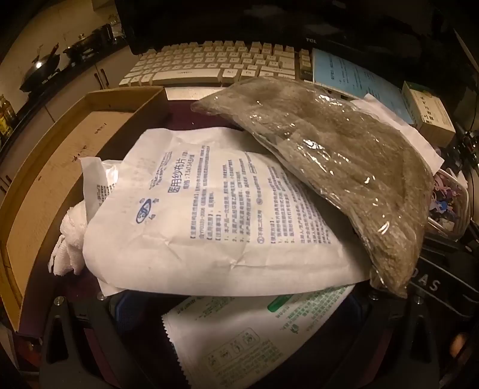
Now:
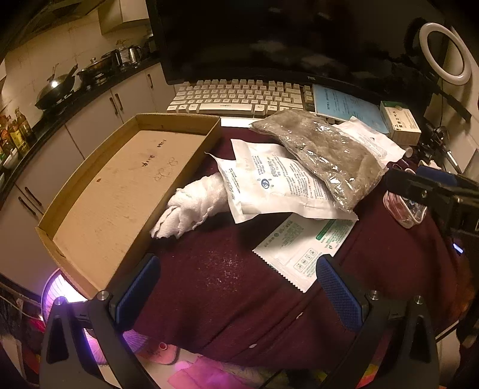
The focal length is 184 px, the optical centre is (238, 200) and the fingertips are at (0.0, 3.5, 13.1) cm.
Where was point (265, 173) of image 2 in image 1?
[158, 185]
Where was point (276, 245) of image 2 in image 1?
[193, 313]
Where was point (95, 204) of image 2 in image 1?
[31, 210]
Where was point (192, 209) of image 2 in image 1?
[75, 247]
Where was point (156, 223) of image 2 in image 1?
[51, 254]
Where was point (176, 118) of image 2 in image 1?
[120, 95]
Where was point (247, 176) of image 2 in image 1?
[126, 193]
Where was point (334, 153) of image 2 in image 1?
[352, 146]
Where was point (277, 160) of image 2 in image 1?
[202, 157]
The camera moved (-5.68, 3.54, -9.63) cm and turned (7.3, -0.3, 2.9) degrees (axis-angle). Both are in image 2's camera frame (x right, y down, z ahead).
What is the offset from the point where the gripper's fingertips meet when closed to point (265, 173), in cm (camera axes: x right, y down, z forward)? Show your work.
In image 1: (158, 185)
Lens distortion: small
Without the rotation = (158, 185) rotated by (-7.3, 0.3, -2.9) degrees = (159, 213)
Shift in x = 159 - 265 = -106 px
Pixels from centre = 159 - 238 = -79 px
Depth = (focal length * move right - pixels from centre * move ahead) / shift = (184 * (-5.68) - (-79) * (-9.63)) / (-106) = (-1045.12 - 760.77) / (-106) = -1805.89 / (-106) = 17.0 cm
Right of the camera = (x - centre x) * depth / focal length = (265 - 238) * 17.0 / 184 = 2.5 cm
Down from the camera = (y - centre y) * depth / focal length = (173 - 200) * 17.0 / 184 = -2.5 cm
Offset = (right, down, depth) - fingertips = (2.5, -2.5, 17.0) - (0.0, 3.5, 13.1) = (2.5, -6.0, 3.9) cm
Would the fingertips close on that exact spot? no
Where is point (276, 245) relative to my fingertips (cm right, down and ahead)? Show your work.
In image 1: (193, 313)
Lens distortion: too large to triangulate
Depth by eye ~ 17.8 cm
Right of the camera ~ 3.8 cm
Down from the camera ~ 4.5 cm
Offset = (right, down, depth) - fingertips = (3.8, 4.5, 17.8) - (0.0, 3.5, 13.1) = (3.8, 1.0, 4.7) cm
Would the fingertips close on that exact spot? no
